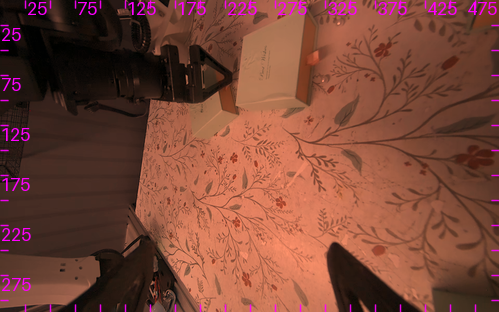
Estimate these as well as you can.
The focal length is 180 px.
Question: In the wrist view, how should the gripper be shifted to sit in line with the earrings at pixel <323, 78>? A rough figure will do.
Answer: 4 in to the right; 3 in up

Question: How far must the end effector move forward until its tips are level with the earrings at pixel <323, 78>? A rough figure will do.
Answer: 6 in

